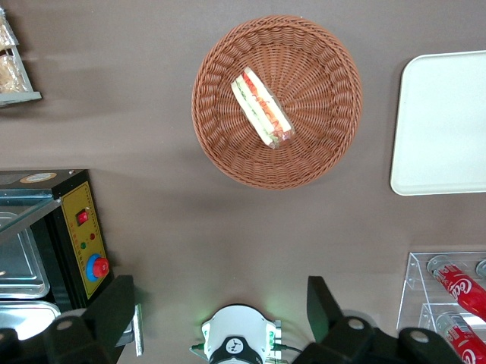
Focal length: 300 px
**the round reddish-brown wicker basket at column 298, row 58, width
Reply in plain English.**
288 mm

